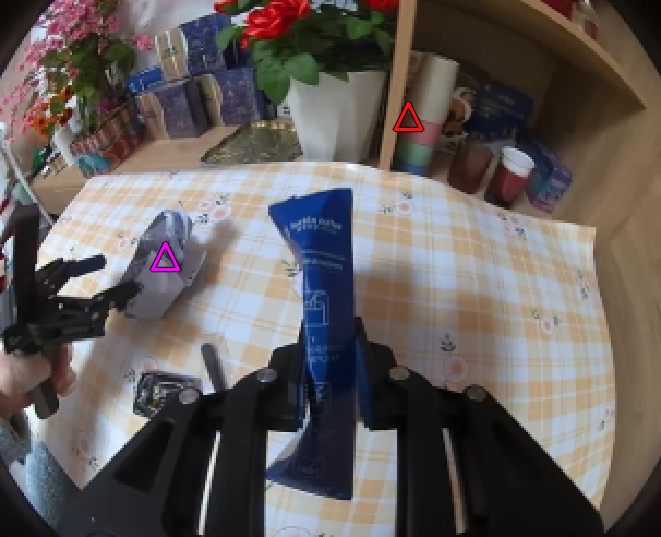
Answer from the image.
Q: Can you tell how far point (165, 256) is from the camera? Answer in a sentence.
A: The camera sees point (165, 256) at a depth of 223 mm.
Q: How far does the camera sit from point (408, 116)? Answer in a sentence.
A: In this image, the depth of point (408, 116) is roughly 325 mm.
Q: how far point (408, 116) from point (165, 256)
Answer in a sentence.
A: In the real scene, point (408, 116) and point (165, 256) are separated by 374 mm, point to point.
